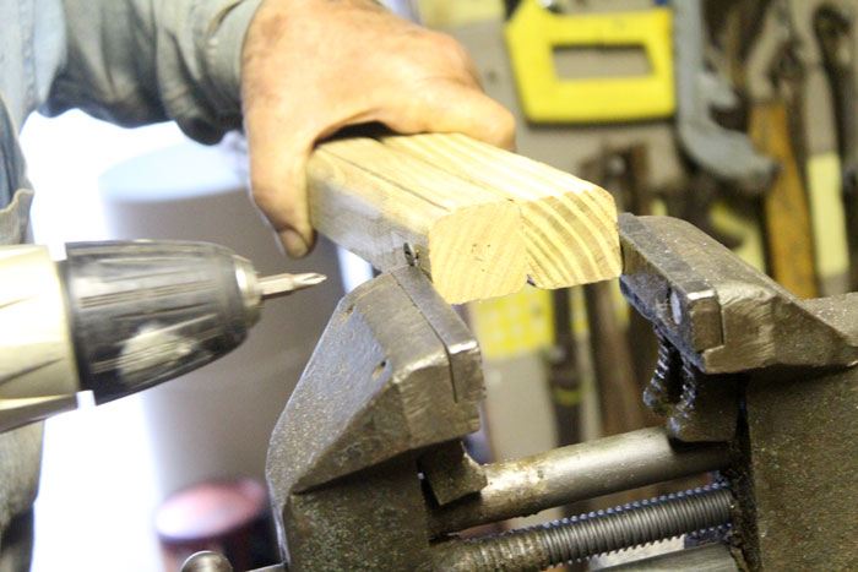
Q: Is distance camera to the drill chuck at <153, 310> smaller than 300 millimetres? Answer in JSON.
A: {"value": false}
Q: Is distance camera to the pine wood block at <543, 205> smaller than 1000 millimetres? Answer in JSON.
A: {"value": true}
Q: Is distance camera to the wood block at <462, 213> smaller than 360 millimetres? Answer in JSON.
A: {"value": false}
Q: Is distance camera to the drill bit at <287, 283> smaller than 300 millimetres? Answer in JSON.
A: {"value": false}
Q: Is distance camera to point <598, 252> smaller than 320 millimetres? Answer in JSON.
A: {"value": false}
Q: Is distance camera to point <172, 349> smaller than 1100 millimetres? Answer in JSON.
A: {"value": true}
